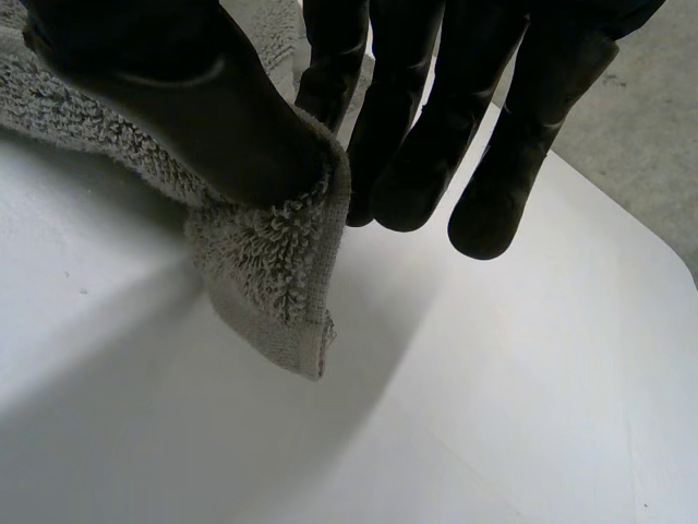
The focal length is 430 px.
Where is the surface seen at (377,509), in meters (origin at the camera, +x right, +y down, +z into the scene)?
(0.010, 0.080, 0.135)

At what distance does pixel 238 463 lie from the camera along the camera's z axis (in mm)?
125

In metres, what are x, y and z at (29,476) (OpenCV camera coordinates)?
(-0.075, 0.052, 0.101)

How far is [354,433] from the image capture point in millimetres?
150

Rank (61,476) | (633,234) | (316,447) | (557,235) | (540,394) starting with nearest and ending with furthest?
1. (61,476)
2. (316,447)
3. (540,394)
4. (557,235)
5. (633,234)

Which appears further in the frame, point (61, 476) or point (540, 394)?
point (540, 394)

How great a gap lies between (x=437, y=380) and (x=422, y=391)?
1.2cm

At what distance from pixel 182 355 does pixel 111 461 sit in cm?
3.6

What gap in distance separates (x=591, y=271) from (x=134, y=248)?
350mm

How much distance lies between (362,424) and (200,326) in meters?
0.07

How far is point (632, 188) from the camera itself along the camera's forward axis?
573 mm

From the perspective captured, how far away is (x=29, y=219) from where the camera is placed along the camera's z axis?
0.461 ft

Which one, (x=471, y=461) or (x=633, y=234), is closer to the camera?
(x=471, y=461)

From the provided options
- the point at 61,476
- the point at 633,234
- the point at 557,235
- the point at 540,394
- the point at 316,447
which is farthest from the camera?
the point at 633,234

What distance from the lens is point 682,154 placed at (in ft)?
1.75

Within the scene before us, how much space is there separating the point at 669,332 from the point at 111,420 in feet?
1.38

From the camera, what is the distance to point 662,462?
0.766ft

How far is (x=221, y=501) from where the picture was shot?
11.6cm

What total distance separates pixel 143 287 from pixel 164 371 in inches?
1.24

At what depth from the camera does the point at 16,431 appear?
105 mm

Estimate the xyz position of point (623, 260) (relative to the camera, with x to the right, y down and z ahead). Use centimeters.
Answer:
(27.8, 0.2, 42.5)

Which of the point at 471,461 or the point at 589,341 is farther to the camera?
the point at 589,341

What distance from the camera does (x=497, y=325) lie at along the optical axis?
0.24 m
